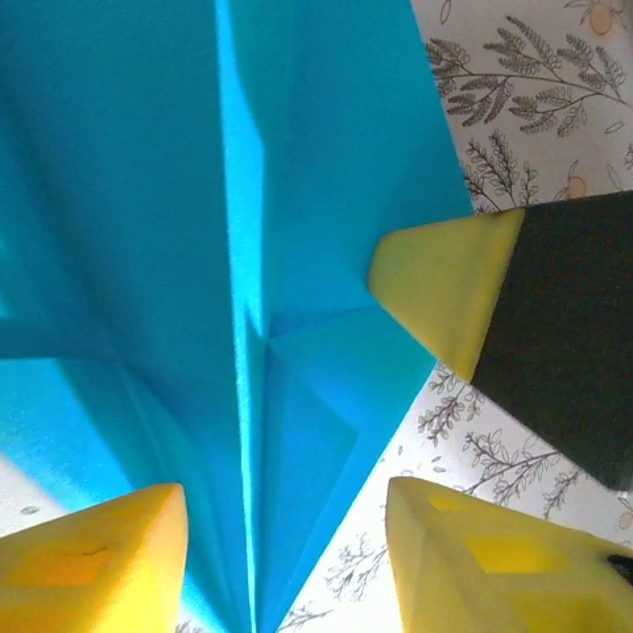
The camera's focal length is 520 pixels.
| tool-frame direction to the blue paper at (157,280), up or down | up |
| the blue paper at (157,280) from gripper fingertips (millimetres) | 56 |
